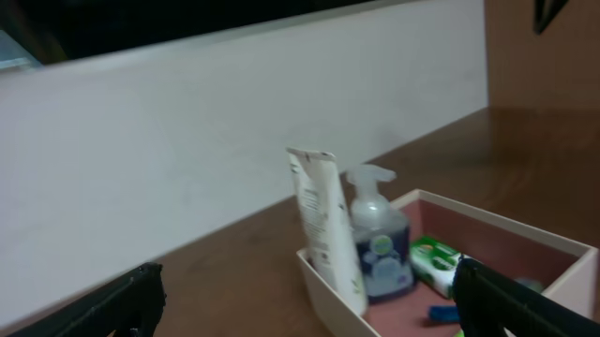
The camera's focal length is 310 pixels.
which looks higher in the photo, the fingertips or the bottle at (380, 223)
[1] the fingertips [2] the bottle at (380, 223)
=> 2
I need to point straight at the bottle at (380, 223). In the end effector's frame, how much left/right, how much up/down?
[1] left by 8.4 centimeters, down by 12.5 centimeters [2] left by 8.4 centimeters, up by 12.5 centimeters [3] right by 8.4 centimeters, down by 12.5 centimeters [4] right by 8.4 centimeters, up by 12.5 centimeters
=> 3
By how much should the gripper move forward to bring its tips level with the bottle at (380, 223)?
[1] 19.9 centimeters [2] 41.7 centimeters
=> 1
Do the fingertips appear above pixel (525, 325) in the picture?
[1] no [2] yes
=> 2
